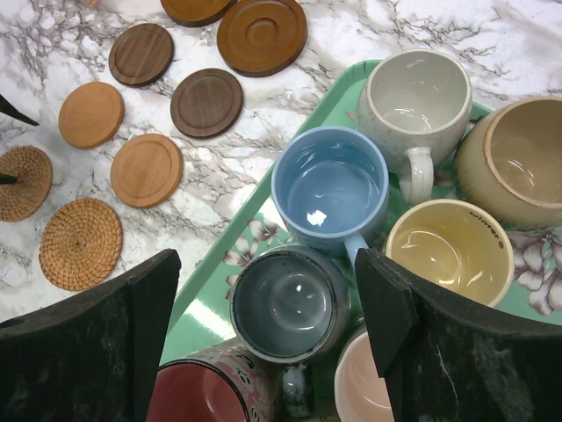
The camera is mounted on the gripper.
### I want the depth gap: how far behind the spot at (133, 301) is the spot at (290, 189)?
about 23.5 cm

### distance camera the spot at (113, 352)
about 9.0 cm

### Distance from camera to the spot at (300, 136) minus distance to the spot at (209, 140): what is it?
about -11.9 cm

